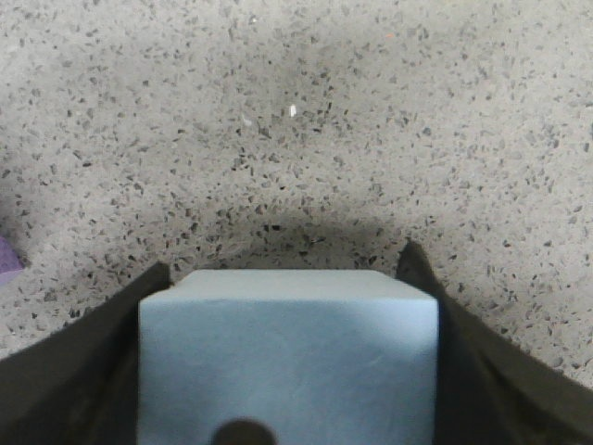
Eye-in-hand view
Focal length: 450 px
Give me the depth of the point at x=271, y=329. No need to be exact.
Answer: 0.09 m
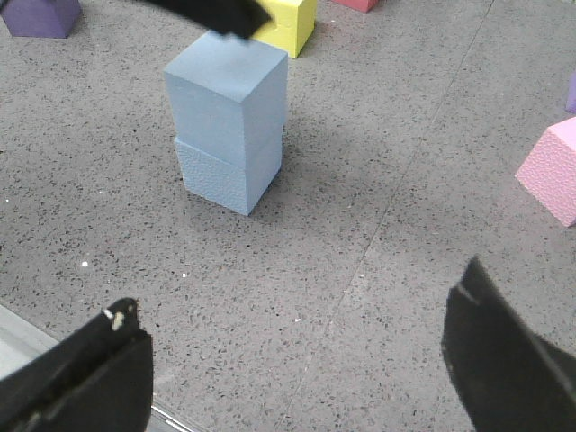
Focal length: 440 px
Give me the depth of the point at x=175, y=188. No need to be exact.
Answer: 0.37 m
